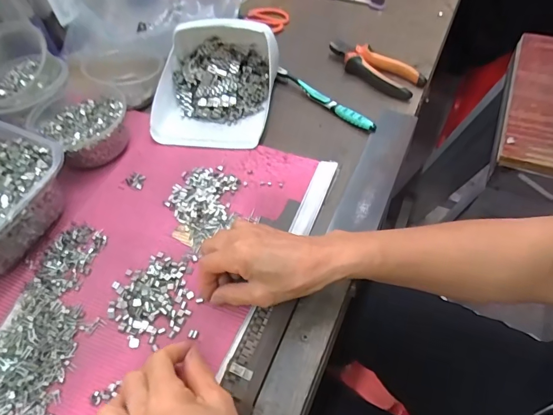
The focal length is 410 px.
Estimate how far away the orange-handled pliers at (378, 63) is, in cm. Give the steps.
Edges: (330, 42), (422, 88)
True span parallel to the image plane ~ 14.8 cm
Apparent span = sqrt((422 - 330)**2 + (88 - 42)**2) = 103 px
Distance from the camera = focal length * true span / apparent span = 410 * 14.8 / 103 = 58.9 cm
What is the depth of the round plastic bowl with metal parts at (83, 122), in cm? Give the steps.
Edges: (55, 94), (122, 151)
True span parallel to the image plane ~ 11.3 cm
Apparent span = sqrt((122 - 55)**2 + (151 - 94)**2) = 88 px
Distance from the camera = focal length * true span / apparent span = 410 * 11.3 / 88 = 52.6 cm
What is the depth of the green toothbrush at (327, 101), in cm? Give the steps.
Edges: (277, 73), (374, 130)
True span parallel to the image plane ~ 15.6 cm
Apparent span = sqrt((374 - 277)**2 + (130 - 73)**2) = 113 px
Distance from the camera = focal length * true span / apparent span = 410 * 15.6 / 113 = 56.6 cm
